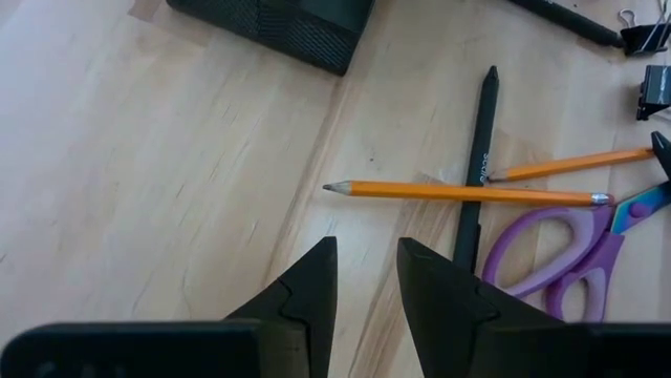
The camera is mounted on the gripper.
Q1. Tell me how far the end effector's fingertips are from the black pen at (464,258).
A1. Approx. 95 mm

Q2. What is the forward (approach-axis) distance from the jaw tips to the orange pencil at (350,188)?
A2. Approx. 55 mm

Q3. How far do you have to raise or lower the gripper, in its own frame, to point straight at the orange pencil at (350,188)?
A3. 3 mm up

